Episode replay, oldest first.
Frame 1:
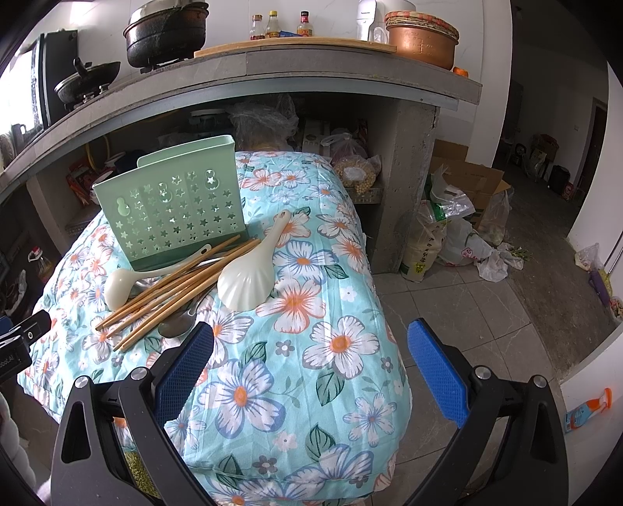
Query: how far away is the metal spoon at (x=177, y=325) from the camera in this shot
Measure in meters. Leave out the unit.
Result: 0.219
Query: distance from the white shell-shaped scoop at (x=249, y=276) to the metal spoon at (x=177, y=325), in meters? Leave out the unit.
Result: 0.097
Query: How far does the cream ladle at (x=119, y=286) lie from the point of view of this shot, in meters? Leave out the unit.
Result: 0.227
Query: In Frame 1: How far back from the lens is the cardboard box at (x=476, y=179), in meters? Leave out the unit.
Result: 0.848
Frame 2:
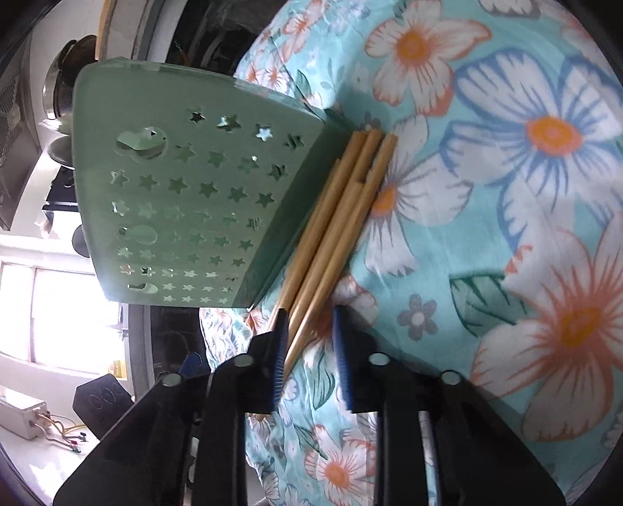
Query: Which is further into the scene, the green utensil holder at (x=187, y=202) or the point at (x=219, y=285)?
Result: point at (x=219, y=285)
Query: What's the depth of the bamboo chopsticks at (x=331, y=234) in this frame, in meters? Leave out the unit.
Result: 0.115
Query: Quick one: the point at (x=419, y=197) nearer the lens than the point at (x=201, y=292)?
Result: Yes
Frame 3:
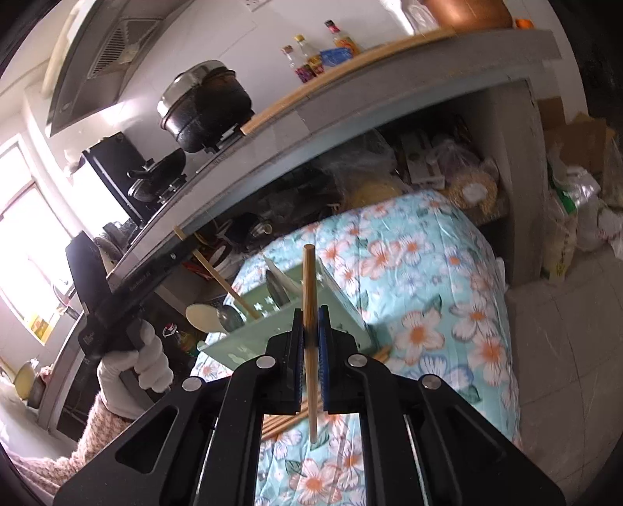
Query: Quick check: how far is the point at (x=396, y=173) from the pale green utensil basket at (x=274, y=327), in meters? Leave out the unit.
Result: 0.556
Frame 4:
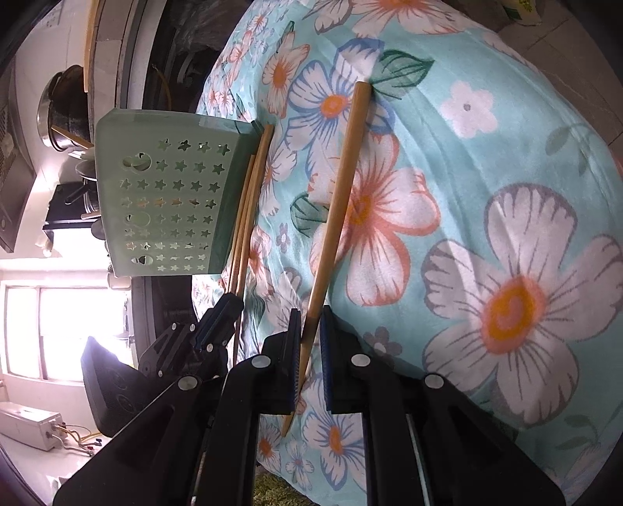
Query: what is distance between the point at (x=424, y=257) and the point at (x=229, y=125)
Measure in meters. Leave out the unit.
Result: 0.180
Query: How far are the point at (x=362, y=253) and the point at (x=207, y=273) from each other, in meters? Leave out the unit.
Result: 0.229
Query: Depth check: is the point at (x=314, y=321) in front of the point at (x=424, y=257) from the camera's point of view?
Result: No
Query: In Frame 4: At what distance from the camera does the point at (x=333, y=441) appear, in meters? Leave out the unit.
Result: 0.098
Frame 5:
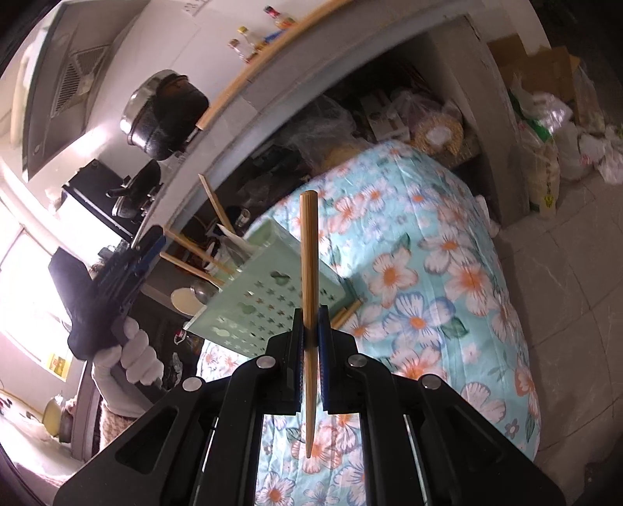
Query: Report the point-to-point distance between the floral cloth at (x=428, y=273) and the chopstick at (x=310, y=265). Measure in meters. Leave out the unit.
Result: 0.185
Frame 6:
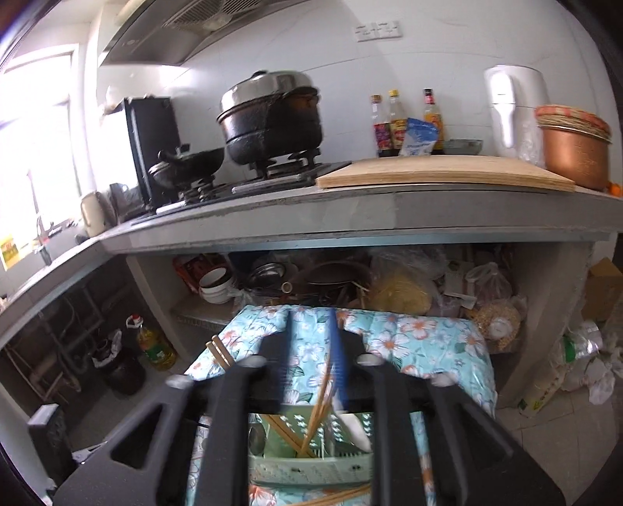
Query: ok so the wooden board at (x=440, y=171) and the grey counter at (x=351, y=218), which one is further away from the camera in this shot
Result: grey counter
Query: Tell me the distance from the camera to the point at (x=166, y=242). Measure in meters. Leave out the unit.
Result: 0.560
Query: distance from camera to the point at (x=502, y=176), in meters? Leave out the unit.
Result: 0.240
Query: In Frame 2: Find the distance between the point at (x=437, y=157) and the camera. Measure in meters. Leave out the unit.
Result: 0.069
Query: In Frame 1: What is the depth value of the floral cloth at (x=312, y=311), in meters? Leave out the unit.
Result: 0.243
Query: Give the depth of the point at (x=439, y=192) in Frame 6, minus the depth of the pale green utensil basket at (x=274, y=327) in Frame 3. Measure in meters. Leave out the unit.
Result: 0.061
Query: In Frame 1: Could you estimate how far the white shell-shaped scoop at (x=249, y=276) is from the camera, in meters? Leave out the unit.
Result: 0.258
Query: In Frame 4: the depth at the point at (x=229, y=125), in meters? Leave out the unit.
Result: 0.170
